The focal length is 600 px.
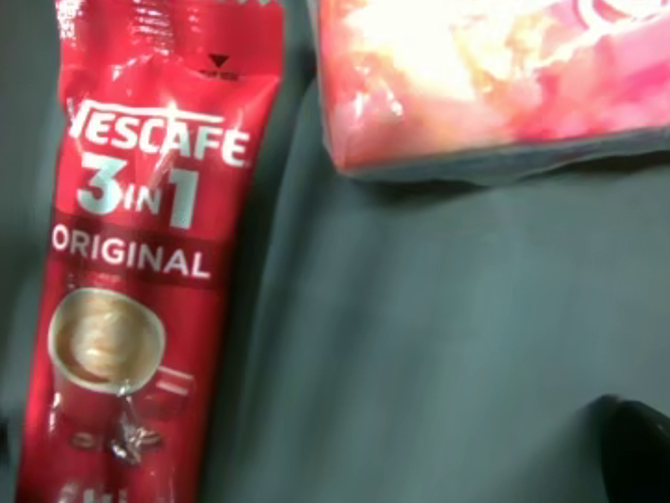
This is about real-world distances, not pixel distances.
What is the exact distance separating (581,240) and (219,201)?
0.189 feet

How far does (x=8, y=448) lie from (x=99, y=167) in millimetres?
51

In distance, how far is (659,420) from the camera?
0.09m

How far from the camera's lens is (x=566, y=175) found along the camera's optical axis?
0.316 feet

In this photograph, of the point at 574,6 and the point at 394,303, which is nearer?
the point at 574,6

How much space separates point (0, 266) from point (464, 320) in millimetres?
75

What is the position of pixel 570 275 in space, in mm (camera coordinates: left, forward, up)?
(-38, 99, -4)

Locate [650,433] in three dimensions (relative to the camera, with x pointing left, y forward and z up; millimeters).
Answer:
(-44, 87, -25)

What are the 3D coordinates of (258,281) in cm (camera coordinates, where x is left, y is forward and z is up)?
(1.3, 9.9, -0.5)

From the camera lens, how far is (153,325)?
3.55 inches

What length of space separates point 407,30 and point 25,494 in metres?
0.09

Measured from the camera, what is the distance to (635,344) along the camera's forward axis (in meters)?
0.10

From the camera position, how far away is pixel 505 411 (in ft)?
0.34

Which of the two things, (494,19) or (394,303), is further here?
(394,303)

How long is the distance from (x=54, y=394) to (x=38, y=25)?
57 mm

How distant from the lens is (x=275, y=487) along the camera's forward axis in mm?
104

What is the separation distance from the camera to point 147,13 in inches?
3.40

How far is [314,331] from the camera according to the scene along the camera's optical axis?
0.10m

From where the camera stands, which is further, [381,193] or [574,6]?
[381,193]

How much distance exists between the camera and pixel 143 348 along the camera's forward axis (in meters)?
0.09
